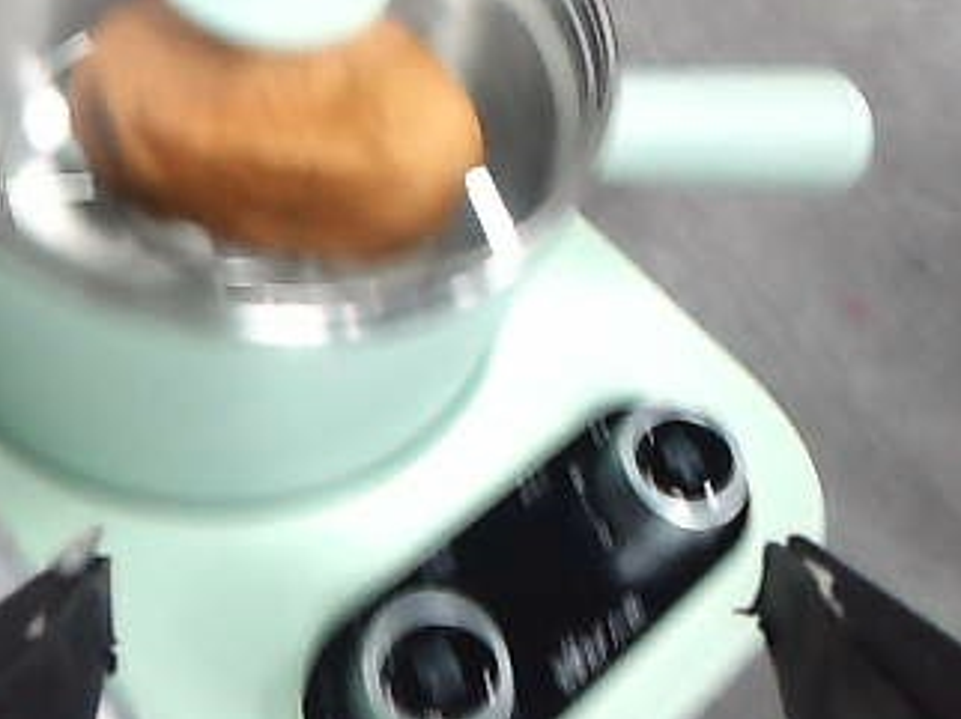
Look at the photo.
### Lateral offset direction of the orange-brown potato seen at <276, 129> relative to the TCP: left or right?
Left.

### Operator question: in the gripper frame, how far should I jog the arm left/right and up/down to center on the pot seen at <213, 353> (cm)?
4 cm left and 3 cm down.

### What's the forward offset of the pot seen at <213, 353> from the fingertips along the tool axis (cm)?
Around 12 cm.

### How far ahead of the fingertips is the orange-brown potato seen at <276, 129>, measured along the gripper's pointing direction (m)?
Around 0.17 m.

